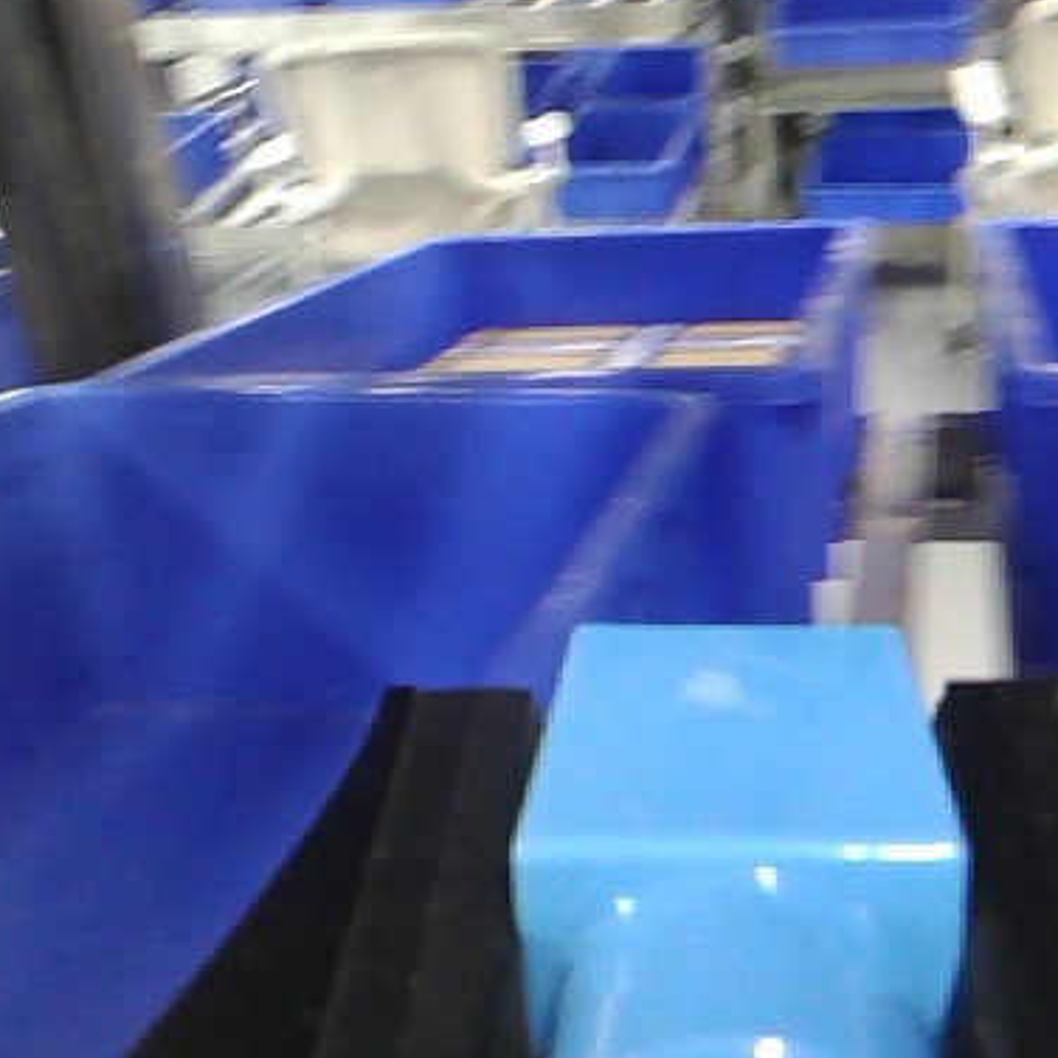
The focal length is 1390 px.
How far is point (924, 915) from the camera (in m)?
0.091
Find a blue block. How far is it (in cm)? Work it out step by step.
Position in the image: (741, 859)
Opposite edges: (516, 877), (963, 877)
Apparent size = 963 - 516 = 447 px
Actual size ~ 2.9 cm
Distance from the camera = focal length * actual size / apparent size = 1390 * 2.9 / 447 = 9.0 cm
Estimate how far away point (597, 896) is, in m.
0.092
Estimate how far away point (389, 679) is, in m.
0.616
